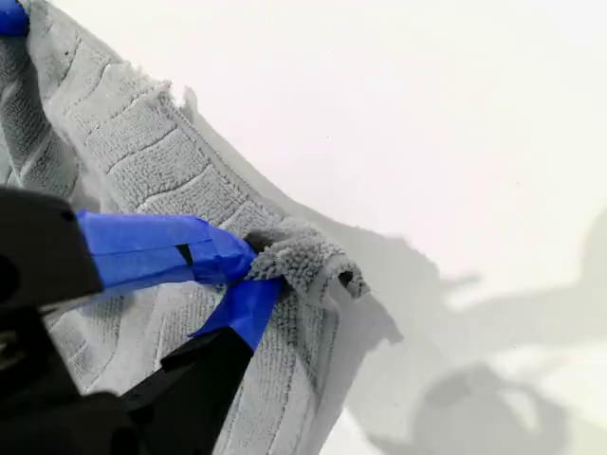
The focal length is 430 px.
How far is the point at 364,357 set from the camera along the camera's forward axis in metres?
0.185

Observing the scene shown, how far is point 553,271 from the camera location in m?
0.142

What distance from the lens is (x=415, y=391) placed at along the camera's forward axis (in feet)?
0.580

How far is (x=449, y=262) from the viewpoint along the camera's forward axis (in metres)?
0.158

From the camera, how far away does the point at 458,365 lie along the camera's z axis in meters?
0.167

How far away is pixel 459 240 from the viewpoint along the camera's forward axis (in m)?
0.154

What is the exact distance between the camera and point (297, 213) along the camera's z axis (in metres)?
0.184

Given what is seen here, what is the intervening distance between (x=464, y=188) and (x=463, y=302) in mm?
43

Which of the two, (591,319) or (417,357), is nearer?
(591,319)

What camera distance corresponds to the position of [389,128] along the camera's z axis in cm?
15.7

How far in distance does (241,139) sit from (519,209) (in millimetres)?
116

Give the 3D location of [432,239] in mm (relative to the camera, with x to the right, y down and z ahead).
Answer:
(47, 5, 159)

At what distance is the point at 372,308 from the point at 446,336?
3.0 centimetres

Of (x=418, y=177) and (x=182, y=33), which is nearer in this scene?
(x=418, y=177)

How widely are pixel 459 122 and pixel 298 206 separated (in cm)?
7.2

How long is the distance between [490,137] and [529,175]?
0.017 metres

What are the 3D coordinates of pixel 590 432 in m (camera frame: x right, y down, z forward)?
(0.098, 0.071, 0.148)

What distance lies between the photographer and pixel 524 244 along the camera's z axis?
14.4cm

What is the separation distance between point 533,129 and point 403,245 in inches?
2.33

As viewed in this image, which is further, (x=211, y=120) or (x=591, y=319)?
(x=211, y=120)

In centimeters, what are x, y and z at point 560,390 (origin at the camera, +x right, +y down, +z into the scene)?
(8.8, 5.7, 15.0)
